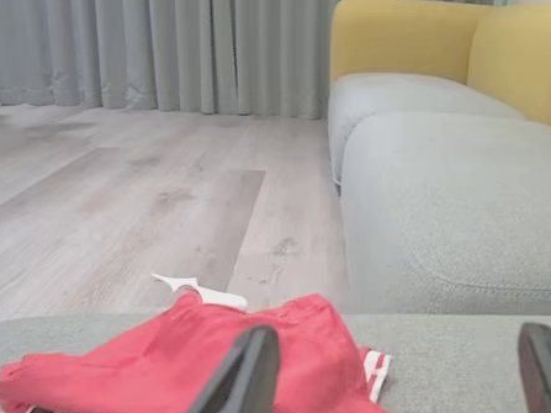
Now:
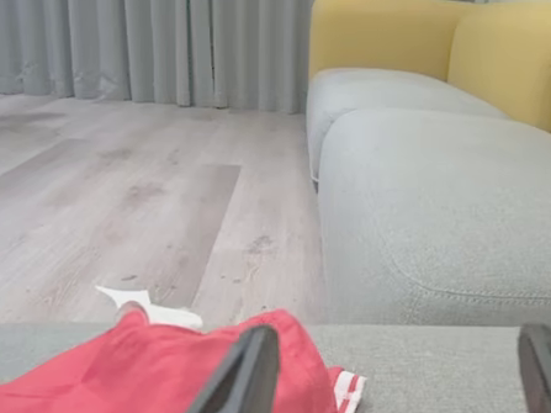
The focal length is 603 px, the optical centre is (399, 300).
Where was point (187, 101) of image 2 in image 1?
[212, 109]
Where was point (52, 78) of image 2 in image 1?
[81, 89]
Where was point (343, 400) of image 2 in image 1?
[371, 374]
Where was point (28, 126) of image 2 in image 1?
[60, 136]
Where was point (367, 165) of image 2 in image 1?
[389, 167]
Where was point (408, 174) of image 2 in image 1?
[428, 174]
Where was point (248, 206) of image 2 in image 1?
[272, 210]
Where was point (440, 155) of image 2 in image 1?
[459, 156]
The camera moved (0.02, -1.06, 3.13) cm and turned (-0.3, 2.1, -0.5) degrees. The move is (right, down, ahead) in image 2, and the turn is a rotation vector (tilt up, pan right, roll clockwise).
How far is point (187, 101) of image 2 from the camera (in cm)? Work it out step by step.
Same point in image 1: (212, 109)
Lens distortion: small
Corrected for the turn = (212, 109) rotated by (0.3, -2.1, 0.5) degrees = (189, 101)
Disparity in x = 189 - 187 = 2 px, too small to triangulate
Estimated depth: about 346.7 cm
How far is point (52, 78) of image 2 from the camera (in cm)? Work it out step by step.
Same point in image 1: (81, 89)
Lens distortion: too large to triangulate
Estimated depth: about 330.8 cm
